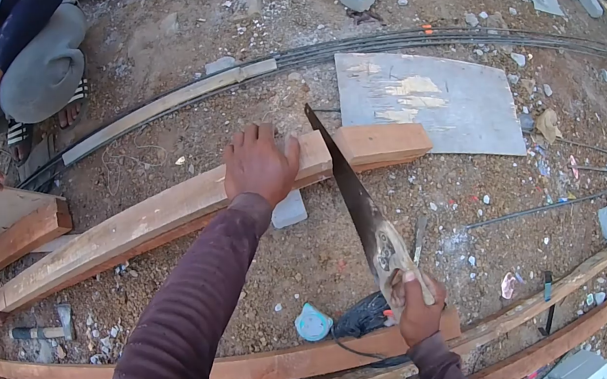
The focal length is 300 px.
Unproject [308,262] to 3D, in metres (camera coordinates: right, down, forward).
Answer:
(0.009, 0.145, 0.588)

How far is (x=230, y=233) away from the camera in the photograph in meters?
0.335

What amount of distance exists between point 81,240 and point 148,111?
13.18 inches

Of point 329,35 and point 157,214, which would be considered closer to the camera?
point 157,214

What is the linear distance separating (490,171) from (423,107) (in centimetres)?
23.3

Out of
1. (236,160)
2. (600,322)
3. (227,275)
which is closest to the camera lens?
(227,275)

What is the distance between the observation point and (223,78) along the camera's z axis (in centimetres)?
64.6

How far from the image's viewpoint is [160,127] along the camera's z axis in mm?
641

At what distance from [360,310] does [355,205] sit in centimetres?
21.3

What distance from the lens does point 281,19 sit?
0.708 m

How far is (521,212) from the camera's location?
62.4 cm

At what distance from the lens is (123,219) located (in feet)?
1.499

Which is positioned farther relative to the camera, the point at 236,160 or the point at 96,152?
the point at 96,152

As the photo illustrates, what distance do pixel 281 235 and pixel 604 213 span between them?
1.025m

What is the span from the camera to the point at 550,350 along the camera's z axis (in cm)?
48.4

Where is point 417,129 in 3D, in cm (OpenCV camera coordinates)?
(21.7, -11.9, 54.5)

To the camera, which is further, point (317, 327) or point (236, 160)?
point (317, 327)

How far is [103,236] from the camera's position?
451mm

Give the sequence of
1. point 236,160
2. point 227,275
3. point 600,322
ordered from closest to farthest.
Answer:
point 227,275 → point 236,160 → point 600,322

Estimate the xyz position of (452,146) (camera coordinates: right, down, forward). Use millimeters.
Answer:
(344, -109, 639)

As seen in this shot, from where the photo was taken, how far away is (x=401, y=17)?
71.9cm

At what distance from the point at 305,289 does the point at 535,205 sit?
0.635 m

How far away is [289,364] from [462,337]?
0.361 m
